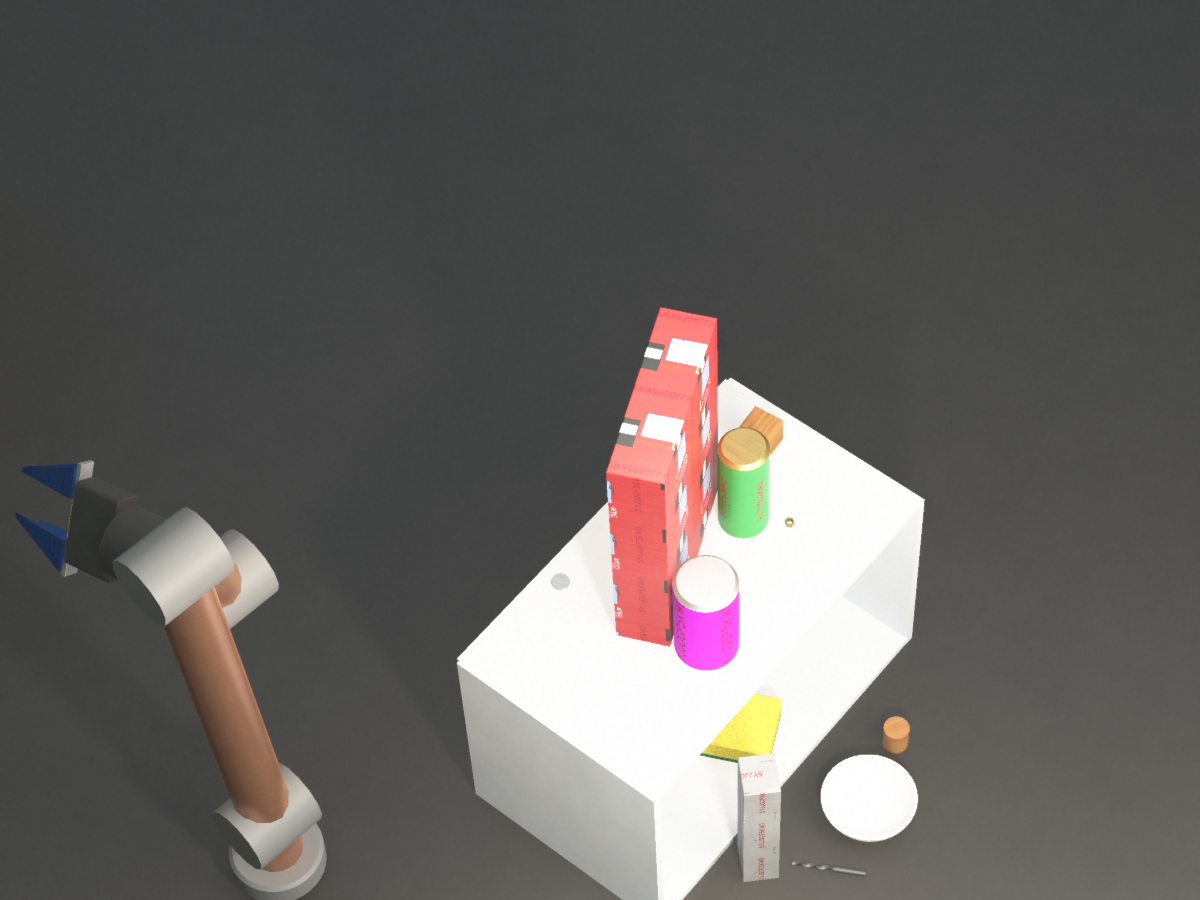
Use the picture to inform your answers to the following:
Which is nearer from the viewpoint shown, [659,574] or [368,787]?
[659,574]

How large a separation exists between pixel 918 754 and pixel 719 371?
559mm

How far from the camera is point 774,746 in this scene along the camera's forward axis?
11.102 feet

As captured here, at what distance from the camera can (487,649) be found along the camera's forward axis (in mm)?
3153

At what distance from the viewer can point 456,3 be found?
403.0 cm

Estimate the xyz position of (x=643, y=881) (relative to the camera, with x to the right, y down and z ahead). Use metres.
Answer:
(0.045, 0.447, 3.217)

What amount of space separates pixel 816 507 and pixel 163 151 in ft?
3.649

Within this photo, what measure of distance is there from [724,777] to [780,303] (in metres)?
0.653

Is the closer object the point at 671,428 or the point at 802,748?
the point at 671,428

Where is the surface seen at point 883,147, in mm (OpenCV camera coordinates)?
(353, -377, 3868)

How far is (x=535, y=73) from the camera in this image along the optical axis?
155.79 inches

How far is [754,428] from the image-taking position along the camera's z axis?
3.253 m

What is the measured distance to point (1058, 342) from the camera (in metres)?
3.689

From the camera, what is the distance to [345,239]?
381.5 cm

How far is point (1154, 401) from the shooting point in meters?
3.636

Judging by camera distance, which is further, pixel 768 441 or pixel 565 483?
pixel 565 483

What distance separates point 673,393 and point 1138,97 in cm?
118.2
